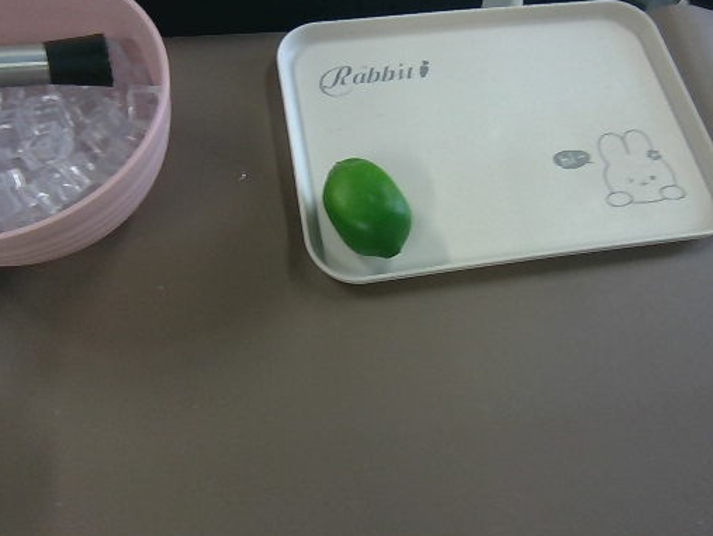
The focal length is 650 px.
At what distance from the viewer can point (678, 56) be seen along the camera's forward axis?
52.5 centimetres

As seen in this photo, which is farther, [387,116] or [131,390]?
[387,116]

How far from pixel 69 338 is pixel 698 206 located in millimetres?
434

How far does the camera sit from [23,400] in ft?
1.283

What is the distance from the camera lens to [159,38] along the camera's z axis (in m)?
0.386

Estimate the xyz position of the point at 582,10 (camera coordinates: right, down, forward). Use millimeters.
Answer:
(187, -213, 535)

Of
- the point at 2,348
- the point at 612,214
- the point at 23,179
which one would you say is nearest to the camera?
the point at 23,179

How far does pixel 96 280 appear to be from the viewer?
0.424 m

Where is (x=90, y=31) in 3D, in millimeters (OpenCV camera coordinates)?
(-170, -151, 422)

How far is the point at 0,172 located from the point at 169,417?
0.558 ft

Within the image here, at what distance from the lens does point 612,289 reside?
43.5cm

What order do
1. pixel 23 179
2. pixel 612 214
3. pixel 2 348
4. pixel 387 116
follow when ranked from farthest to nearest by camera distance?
pixel 387 116, pixel 612 214, pixel 2 348, pixel 23 179

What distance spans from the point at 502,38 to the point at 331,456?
1.158 feet

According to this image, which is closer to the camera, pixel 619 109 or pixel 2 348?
pixel 2 348

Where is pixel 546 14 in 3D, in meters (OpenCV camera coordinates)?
(0.156, -0.208, 0.532)

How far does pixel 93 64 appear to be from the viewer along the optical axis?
1.298ft

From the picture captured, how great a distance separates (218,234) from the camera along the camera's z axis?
1.449 feet

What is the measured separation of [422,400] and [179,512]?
15.3 centimetres

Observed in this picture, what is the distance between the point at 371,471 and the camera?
1.249 feet

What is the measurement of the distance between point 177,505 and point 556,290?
26.9 cm

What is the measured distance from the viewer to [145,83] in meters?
0.406

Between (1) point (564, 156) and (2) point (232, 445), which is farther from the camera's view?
(1) point (564, 156)

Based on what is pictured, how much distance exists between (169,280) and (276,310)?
72mm
